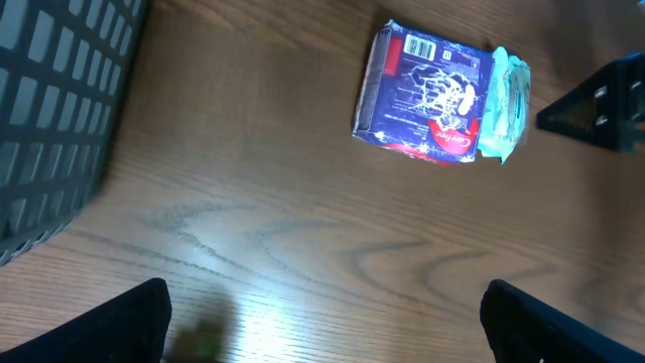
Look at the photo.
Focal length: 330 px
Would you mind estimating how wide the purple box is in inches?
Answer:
5.0 inches
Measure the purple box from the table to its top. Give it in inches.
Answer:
2.4 inches
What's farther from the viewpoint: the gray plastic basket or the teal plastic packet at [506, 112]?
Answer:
the teal plastic packet
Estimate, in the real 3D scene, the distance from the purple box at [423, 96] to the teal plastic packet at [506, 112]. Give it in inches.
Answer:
4.3 inches
